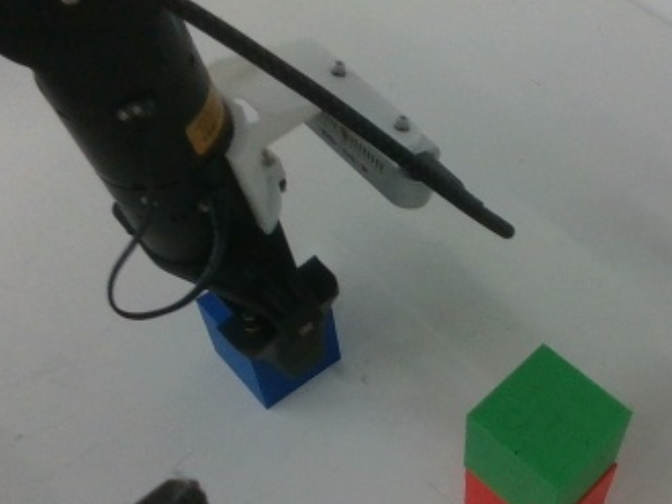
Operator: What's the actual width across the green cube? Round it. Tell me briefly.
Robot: About 6 centimeters across.
